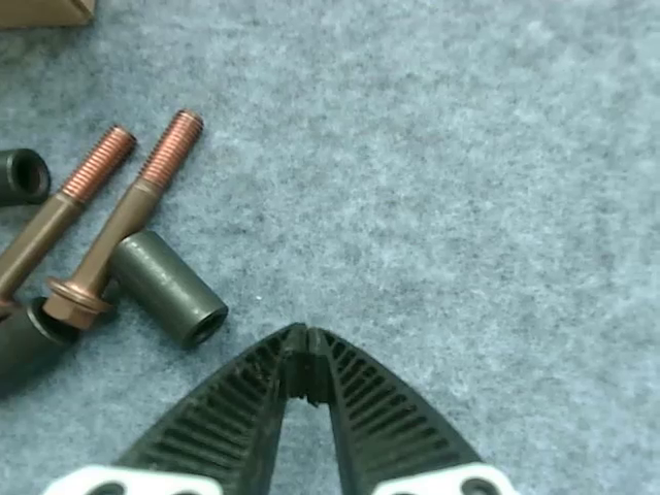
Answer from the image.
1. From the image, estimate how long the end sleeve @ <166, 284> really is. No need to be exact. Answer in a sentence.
Measured end to end, the end sleeve @ <166, 284> is approximately 4 centimeters.
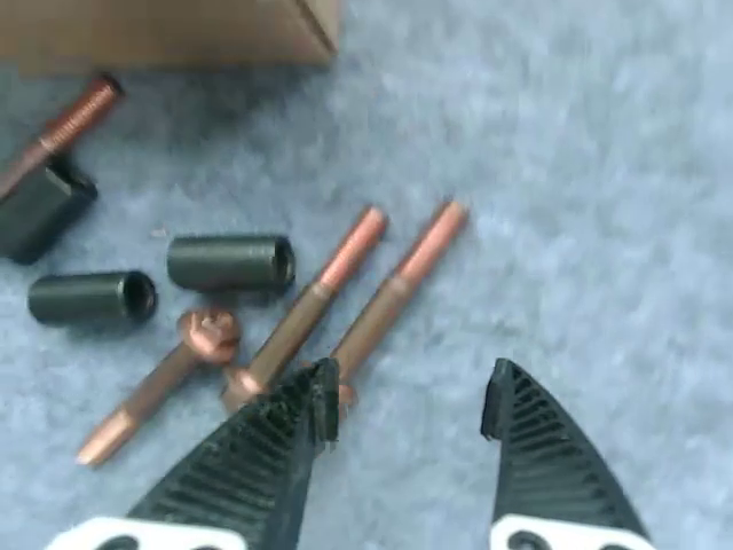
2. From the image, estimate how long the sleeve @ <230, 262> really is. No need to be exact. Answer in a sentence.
Measured end to end, the sleeve @ <230, 262> is approximately 4 centimeters.
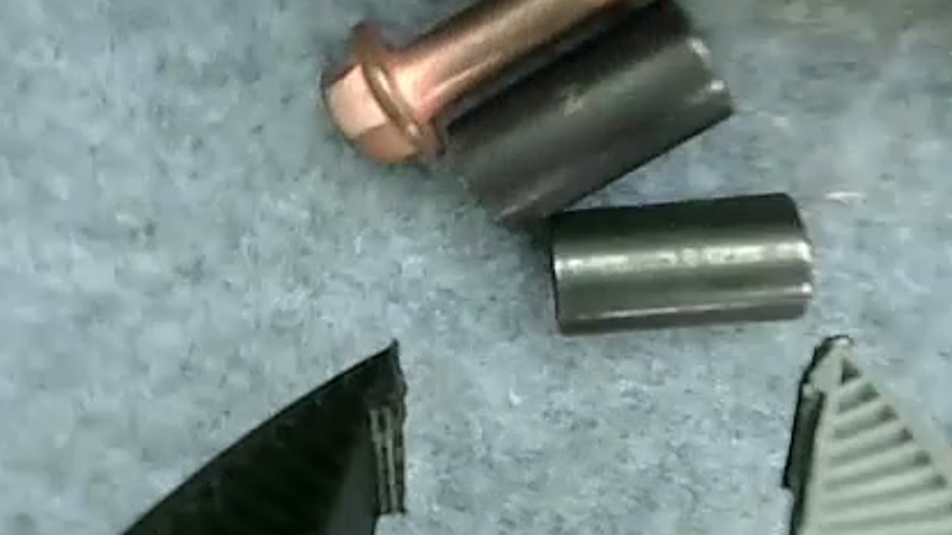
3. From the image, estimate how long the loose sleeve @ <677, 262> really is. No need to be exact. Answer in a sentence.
Measured end to end, the loose sleeve @ <677, 262> is approximately 3 centimeters.
